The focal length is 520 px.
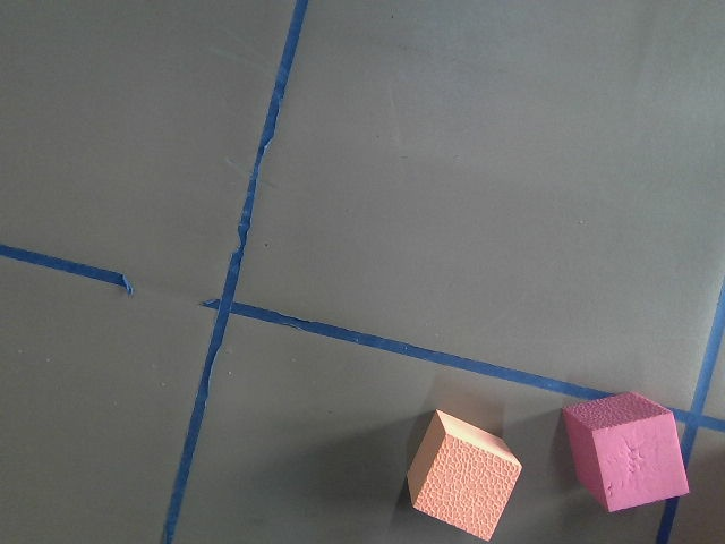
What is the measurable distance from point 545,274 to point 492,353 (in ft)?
0.26

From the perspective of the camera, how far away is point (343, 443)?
0.43 meters

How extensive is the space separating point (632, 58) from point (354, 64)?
228 mm

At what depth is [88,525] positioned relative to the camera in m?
0.44

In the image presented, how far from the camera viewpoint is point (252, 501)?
437mm

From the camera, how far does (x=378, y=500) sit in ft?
1.43

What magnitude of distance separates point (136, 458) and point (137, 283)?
0.15m

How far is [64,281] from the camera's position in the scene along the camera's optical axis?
0.44 m

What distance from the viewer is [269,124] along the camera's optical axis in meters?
0.43

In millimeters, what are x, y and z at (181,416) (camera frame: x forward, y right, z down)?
(438, -152, 122)

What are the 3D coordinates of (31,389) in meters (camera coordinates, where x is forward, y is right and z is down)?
(0.440, -0.281, 0.100)

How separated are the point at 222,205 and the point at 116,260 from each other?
100 mm

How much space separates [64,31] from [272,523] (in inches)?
17.58

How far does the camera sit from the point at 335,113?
0.43 metres

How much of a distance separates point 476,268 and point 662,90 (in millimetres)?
209

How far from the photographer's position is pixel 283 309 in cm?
43.5

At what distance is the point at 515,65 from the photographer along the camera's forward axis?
1.406 feet

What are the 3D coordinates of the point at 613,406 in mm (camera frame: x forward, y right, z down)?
(409, 195, 106)
